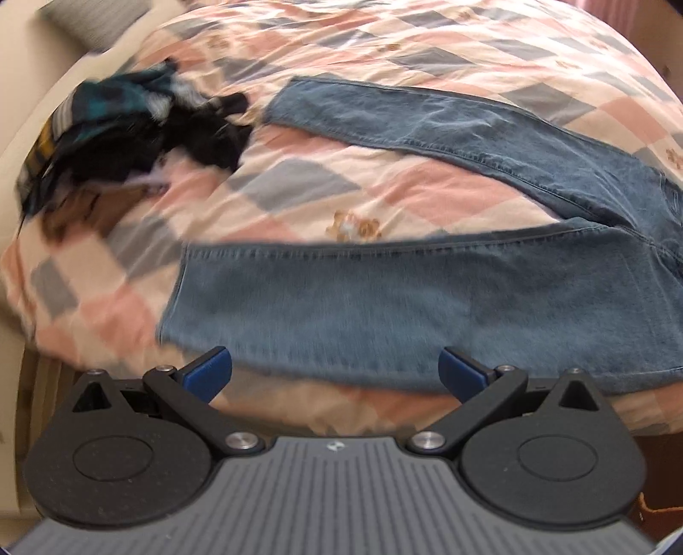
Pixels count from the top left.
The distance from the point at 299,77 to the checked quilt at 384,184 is 0.37 m.
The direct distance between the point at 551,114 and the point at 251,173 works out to 0.58 m.
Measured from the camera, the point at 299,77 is 0.60 m away.
